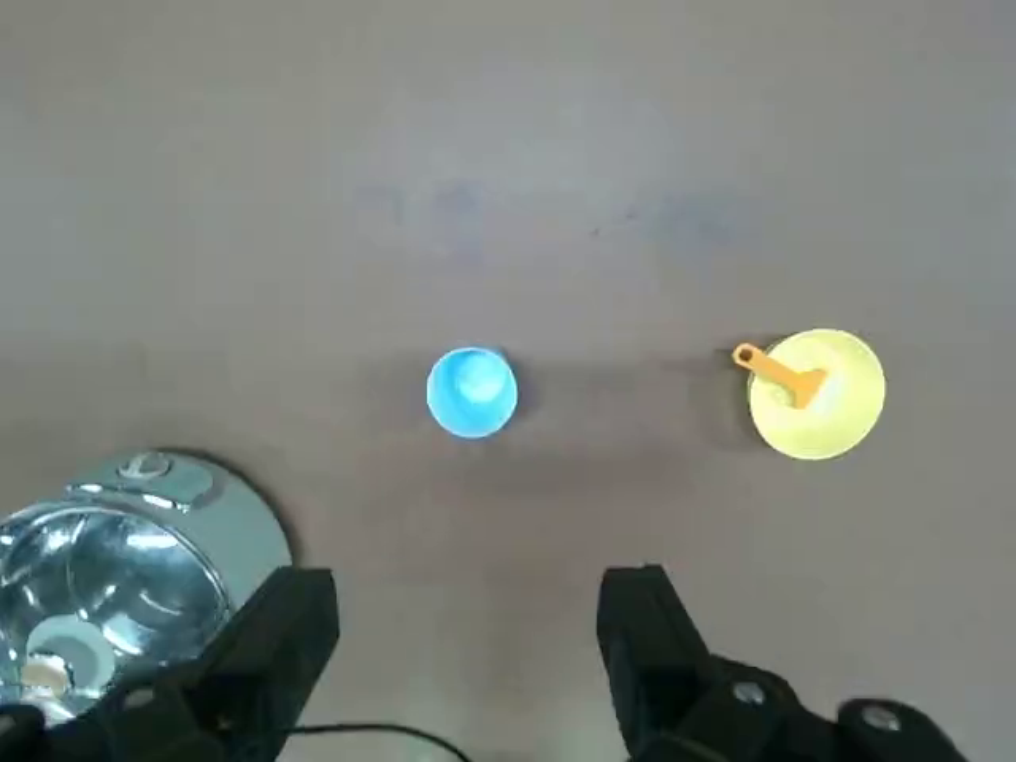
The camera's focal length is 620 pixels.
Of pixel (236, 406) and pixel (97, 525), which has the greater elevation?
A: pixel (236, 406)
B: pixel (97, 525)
B: pixel (97, 525)
